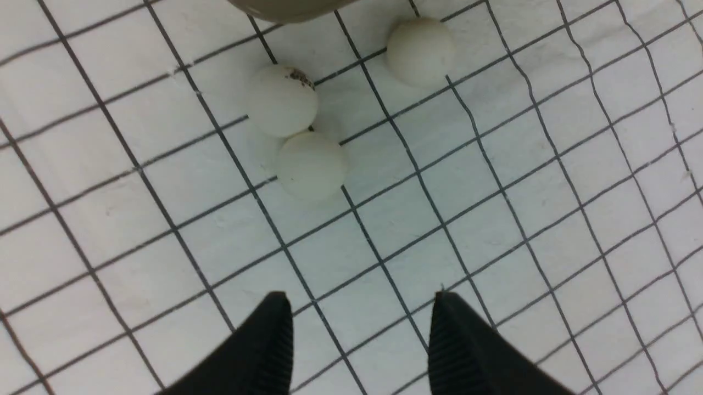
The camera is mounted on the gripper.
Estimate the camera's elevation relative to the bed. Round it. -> 29 cm
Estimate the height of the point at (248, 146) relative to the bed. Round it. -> 0 cm
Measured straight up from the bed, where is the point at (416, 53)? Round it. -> 4 cm
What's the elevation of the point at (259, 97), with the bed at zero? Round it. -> 4 cm
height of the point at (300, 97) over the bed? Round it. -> 4 cm
